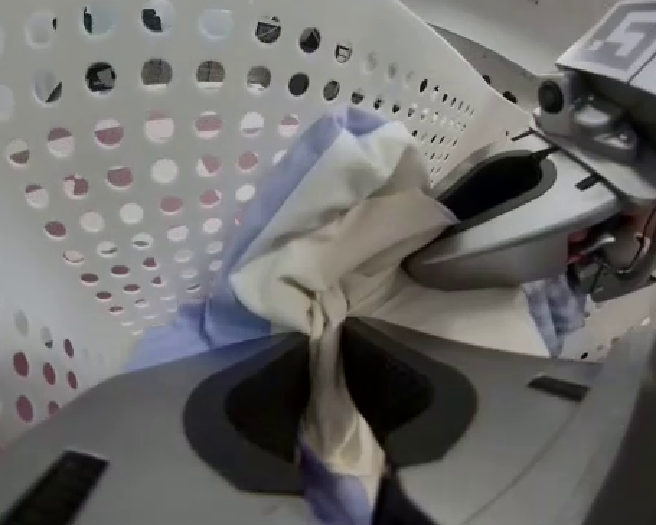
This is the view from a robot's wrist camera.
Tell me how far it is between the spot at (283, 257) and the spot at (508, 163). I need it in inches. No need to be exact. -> 5 in
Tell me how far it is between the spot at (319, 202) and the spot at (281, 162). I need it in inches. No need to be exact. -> 1 in
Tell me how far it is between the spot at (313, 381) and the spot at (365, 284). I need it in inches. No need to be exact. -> 2 in
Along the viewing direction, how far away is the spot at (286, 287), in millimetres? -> 102 mm
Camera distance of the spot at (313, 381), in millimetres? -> 109 mm
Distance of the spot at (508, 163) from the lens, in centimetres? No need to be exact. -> 9 cm
